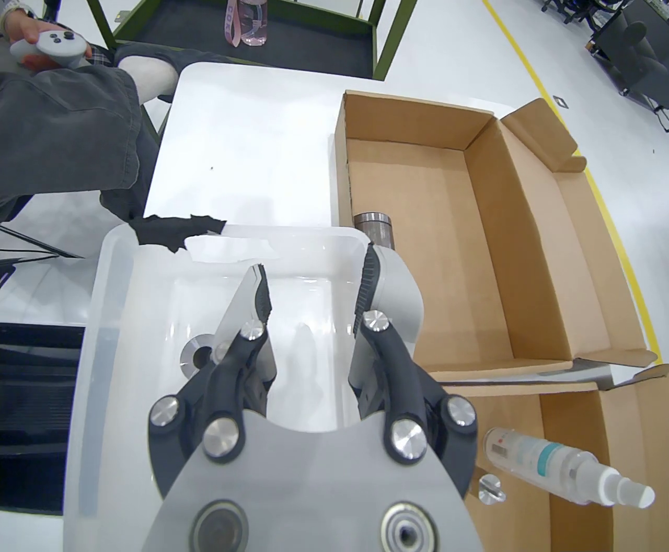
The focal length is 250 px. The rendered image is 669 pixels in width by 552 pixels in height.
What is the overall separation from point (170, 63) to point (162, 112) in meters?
0.524

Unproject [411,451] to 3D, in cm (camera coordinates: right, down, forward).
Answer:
(1.9, 4.2, 5.3)

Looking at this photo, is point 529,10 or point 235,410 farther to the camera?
point 529,10

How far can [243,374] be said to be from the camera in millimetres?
75

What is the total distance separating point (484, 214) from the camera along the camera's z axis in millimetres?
334

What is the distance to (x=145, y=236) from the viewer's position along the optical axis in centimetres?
18.2

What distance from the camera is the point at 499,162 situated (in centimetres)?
31.4

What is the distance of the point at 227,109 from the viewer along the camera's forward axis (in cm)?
34.2

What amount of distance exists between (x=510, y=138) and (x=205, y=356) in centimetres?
44.5

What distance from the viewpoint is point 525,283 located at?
0.902 feet

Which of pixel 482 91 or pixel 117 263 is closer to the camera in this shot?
pixel 117 263

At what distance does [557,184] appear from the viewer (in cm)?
40.9

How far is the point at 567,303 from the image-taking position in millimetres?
253

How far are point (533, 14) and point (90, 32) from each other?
3740 mm

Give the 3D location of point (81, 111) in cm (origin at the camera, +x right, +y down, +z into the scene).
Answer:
(-30.4, -19.1, 28.4)

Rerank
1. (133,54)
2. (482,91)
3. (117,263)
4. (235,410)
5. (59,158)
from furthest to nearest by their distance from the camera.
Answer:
(482,91)
(133,54)
(59,158)
(117,263)
(235,410)

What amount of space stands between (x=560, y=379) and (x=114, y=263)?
39.1 centimetres

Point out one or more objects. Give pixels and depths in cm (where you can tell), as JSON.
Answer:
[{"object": "small spray bottle", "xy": [554, 462], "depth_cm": 17.4}, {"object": "clear plastic bin", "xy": [97, 313]}, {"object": "metal ring", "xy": [197, 354]}, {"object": "dark metal cylinder", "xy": [371, 225], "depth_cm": 25.5}]
